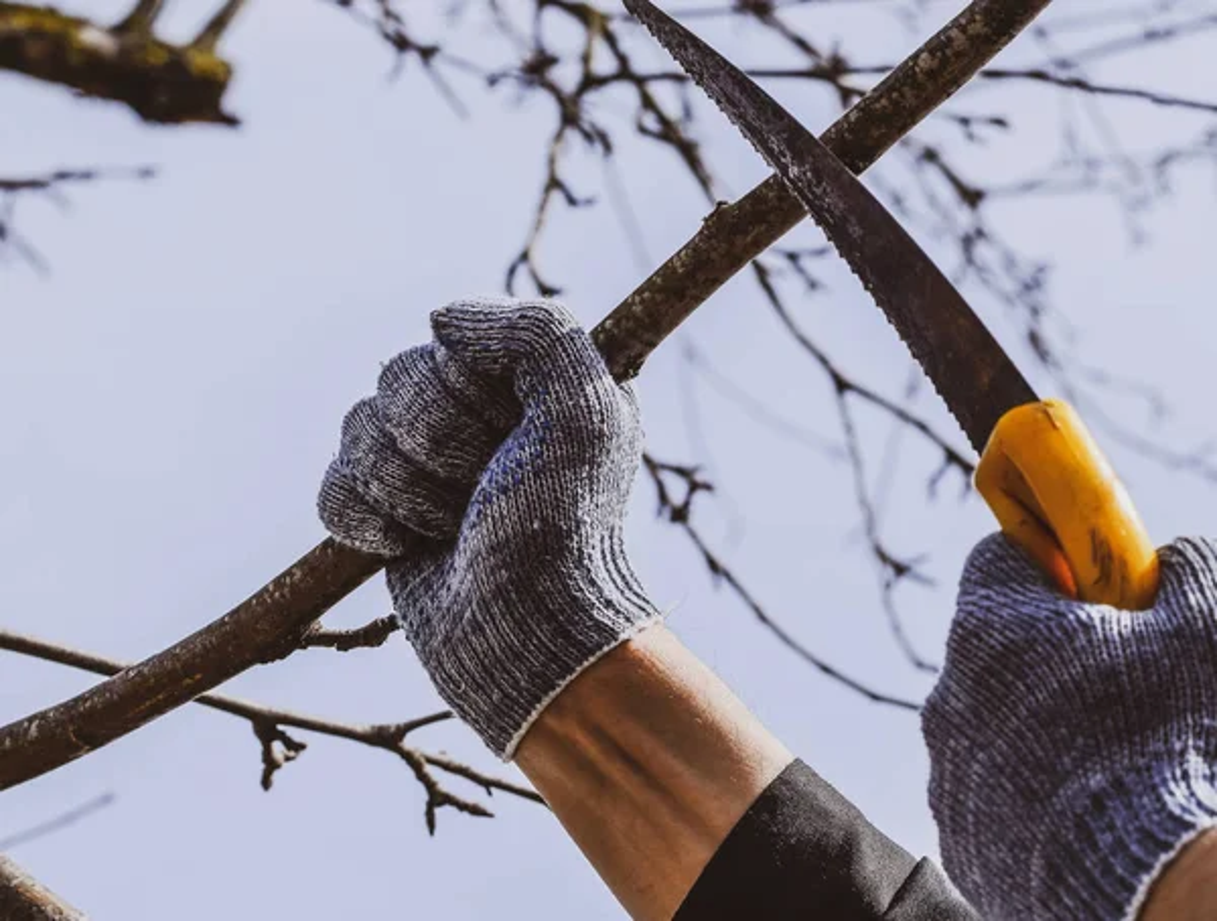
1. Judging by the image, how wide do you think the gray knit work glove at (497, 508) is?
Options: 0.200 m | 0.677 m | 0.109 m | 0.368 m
0.109 m
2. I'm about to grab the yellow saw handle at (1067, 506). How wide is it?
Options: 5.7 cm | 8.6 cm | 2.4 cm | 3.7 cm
3.7 cm
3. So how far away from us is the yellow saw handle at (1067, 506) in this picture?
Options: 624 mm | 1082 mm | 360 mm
624 mm
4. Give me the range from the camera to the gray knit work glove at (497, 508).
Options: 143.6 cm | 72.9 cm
72.9 cm
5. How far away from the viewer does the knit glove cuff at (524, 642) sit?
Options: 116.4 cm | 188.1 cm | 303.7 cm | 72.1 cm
72.1 cm
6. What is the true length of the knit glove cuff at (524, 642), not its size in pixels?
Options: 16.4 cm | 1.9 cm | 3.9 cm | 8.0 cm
8.0 cm
